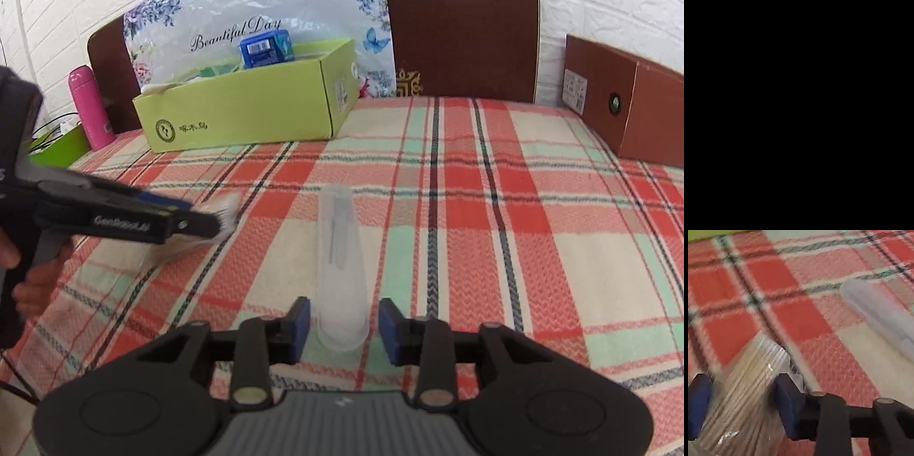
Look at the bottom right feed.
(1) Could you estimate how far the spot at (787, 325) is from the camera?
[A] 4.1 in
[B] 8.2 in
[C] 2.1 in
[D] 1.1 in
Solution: [B] 8.2 in
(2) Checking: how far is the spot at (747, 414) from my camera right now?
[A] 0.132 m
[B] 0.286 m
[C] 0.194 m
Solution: [A] 0.132 m
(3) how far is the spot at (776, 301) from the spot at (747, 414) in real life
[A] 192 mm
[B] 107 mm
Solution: [B] 107 mm
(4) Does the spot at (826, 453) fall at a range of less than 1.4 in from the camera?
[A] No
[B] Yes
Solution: [A] No
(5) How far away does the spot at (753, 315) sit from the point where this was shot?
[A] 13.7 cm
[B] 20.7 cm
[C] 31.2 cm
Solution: [B] 20.7 cm
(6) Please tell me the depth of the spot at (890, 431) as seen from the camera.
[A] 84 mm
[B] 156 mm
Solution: [A] 84 mm
